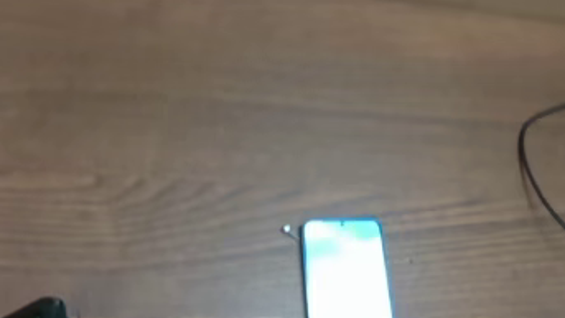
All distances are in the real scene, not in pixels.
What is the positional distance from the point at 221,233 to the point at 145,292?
7.8 cm

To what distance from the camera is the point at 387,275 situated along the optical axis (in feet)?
1.581

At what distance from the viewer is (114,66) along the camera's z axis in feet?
1.766

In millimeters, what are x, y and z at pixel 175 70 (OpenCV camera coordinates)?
(-106, -89, 546)

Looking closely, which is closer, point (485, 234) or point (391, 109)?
point (485, 234)

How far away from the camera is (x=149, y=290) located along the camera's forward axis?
0.455 meters

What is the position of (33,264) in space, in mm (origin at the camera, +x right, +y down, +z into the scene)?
(-199, 84, 453)

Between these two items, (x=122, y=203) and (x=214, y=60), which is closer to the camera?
(x=122, y=203)

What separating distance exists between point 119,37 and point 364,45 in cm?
25.9

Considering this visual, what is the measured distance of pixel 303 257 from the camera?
18.72 inches

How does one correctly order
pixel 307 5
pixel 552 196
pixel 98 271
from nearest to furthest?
pixel 98 271 → pixel 552 196 → pixel 307 5

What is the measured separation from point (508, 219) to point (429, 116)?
13.5cm

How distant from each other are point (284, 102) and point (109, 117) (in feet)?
0.547

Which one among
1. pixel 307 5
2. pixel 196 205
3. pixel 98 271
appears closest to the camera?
pixel 98 271

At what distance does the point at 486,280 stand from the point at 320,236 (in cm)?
16.6

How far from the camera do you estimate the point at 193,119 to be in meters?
0.526

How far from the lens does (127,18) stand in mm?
564

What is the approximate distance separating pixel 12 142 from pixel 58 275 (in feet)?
0.426

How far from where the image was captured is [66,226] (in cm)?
46.8

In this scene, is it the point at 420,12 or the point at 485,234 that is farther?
the point at 420,12

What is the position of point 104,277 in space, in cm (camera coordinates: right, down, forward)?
(-14.4, 9.6, 45.5)

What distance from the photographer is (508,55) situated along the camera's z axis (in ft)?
2.025

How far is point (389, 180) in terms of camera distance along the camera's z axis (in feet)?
1.725
